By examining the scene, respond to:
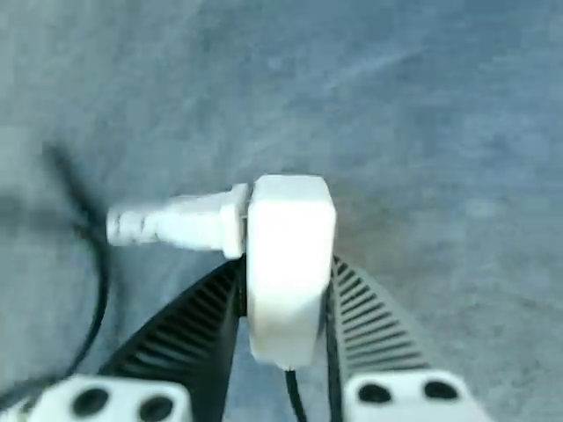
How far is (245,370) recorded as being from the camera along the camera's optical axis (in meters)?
0.17

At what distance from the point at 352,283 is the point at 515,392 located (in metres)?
0.07

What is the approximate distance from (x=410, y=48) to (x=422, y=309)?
83 mm

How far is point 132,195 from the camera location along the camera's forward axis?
0.16 m

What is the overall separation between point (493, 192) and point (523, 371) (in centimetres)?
6.0

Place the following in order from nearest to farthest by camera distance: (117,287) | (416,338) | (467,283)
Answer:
1. (416,338)
2. (467,283)
3. (117,287)

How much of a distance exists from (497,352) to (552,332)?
0.02 meters

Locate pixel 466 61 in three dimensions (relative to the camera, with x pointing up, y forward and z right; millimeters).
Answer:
(41, 113, 53)

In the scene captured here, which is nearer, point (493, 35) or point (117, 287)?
point (493, 35)

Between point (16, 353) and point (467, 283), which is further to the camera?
point (16, 353)

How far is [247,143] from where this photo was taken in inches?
5.56

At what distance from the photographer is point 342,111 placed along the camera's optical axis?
5.02 inches

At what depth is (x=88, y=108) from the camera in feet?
0.53

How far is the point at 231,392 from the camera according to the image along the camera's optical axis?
0.17 meters

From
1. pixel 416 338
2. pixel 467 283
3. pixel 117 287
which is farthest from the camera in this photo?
pixel 117 287

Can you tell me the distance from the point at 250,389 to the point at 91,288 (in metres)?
0.09

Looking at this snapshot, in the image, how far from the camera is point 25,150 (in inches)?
6.96

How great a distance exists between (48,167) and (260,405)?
138mm

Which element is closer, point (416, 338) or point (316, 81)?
point (416, 338)

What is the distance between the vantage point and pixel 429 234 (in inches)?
5.02

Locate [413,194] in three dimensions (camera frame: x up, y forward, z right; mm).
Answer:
(4, 126, 42)

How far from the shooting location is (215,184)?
0.15 metres

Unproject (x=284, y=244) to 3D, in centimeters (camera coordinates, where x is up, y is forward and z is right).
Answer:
(-1.0, 10.5, 0.1)
